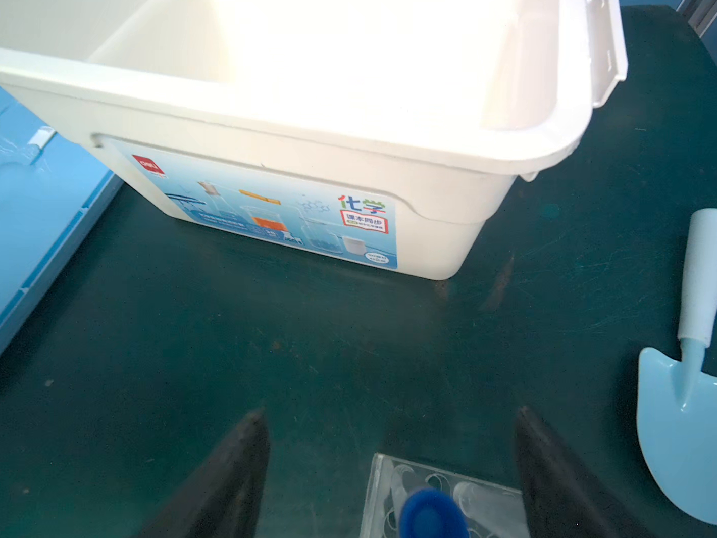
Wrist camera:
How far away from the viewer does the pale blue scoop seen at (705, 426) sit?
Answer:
roughly 213 mm
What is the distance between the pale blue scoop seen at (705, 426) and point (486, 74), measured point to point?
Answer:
roughly 296 mm
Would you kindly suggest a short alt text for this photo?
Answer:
Tub and shovel on dark green surface
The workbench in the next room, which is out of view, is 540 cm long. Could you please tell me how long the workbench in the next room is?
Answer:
The workbench in the next room is 540 cm long.
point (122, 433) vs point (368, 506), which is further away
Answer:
point (122, 433)
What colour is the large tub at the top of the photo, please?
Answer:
White
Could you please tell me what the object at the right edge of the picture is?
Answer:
A small shovel
